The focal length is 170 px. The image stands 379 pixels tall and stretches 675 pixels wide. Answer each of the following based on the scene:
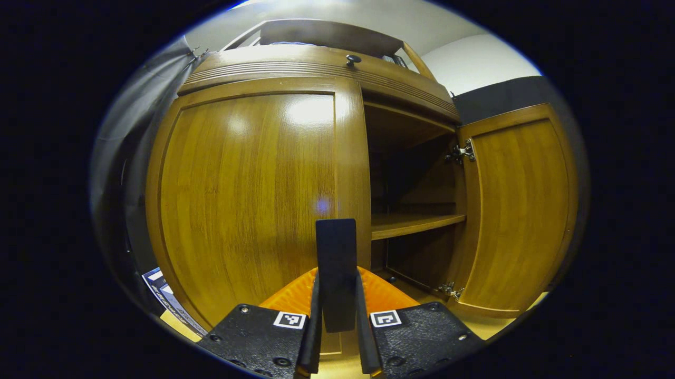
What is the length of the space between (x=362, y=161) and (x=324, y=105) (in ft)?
0.25

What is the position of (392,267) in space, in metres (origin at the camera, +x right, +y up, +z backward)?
(0.200, -0.299, -0.522)

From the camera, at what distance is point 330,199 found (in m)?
0.15

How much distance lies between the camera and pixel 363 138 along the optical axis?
15.4 cm

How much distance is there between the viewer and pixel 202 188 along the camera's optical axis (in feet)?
0.38

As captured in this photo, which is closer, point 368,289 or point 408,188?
point 368,289

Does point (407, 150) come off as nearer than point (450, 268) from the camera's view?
No

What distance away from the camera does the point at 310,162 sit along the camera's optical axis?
0.14 metres

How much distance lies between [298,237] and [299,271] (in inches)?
1.48

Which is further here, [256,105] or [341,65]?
[341,65]

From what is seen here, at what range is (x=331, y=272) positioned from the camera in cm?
11.4

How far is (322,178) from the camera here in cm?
14.5

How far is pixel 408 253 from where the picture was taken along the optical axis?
45.6cm

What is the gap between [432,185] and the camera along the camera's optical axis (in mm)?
384

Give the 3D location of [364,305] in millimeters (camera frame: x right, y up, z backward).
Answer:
(16, -72, -74)

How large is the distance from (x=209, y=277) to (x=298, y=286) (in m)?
0.10

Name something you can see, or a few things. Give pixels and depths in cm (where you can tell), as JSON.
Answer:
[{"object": "shoe cabinet", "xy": [321, 68], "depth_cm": 16.0}, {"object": "inner shelf", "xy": [416, 223]}, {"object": "dark vertical handle", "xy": [337, 273], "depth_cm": 11.4}]
